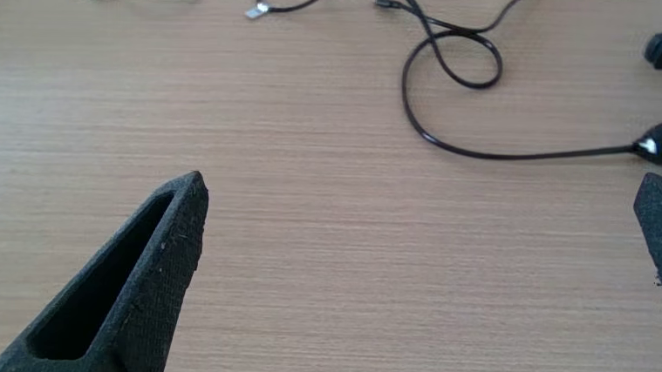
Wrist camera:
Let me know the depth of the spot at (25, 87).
approx. 41.1 cm
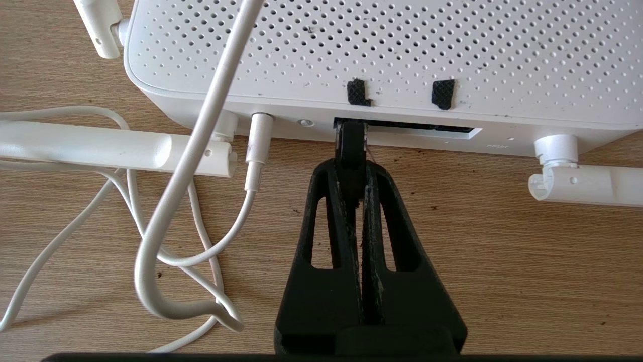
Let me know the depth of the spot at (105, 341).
approx. 12.5 cm
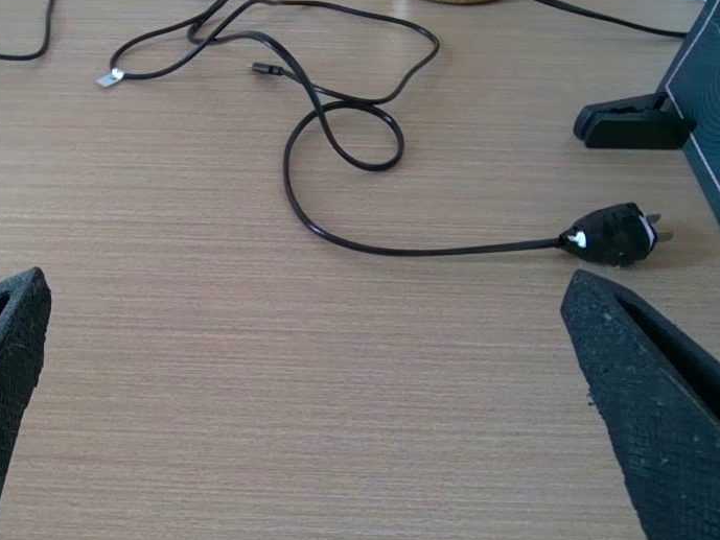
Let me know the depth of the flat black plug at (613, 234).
approx. 36.2 cm
